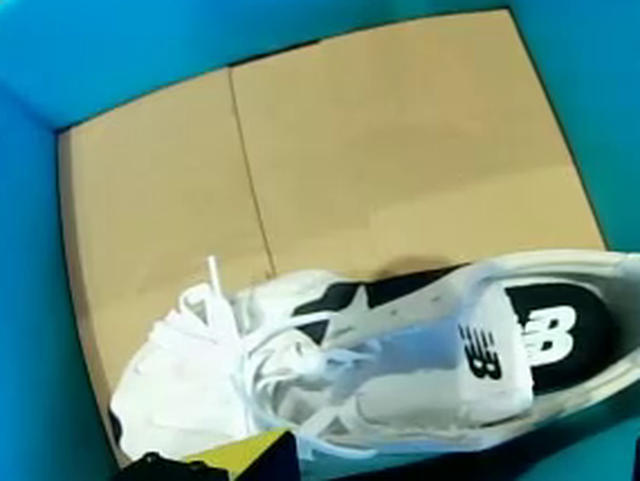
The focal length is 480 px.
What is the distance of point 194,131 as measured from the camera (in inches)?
12.11

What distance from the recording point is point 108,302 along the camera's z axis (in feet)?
0.951

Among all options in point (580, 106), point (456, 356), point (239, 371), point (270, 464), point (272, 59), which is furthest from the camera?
point (272, 59)

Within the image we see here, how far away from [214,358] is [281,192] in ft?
0.422

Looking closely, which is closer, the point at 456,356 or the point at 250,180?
the point at 456,356

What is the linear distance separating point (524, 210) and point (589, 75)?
0.097 metres

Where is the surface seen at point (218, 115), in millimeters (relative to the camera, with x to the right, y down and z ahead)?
(-72, -82, 309)

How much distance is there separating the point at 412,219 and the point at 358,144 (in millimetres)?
59

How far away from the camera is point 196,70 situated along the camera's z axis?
310mm

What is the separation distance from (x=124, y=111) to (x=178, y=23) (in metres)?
0.085

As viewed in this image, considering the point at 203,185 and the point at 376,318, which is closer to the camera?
the point at 376,318

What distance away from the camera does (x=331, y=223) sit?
28.9cm

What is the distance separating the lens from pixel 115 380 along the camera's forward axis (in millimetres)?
280

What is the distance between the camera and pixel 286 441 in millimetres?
105

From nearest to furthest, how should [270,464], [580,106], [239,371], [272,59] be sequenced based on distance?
[270,464] < [239,371] < [580,106] < [272,59]

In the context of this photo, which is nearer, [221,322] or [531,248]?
[221,322]

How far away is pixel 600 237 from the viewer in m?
0.273

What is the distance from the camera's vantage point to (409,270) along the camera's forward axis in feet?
0.920

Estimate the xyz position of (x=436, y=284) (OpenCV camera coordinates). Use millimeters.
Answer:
(46, 17, 182)

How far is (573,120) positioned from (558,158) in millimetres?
29

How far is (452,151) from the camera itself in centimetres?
29.3

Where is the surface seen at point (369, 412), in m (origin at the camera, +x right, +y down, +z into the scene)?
(0.017, 0.066, 0.176)

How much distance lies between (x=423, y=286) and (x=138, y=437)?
160 millimetres
